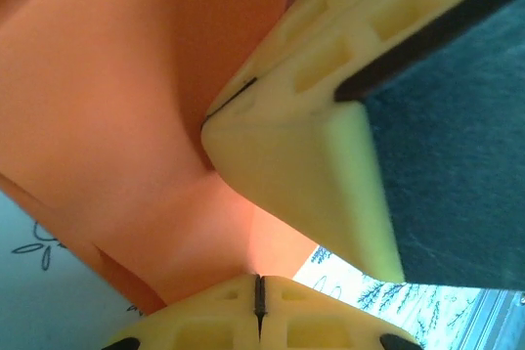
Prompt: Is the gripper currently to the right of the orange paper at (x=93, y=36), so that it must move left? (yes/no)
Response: yes

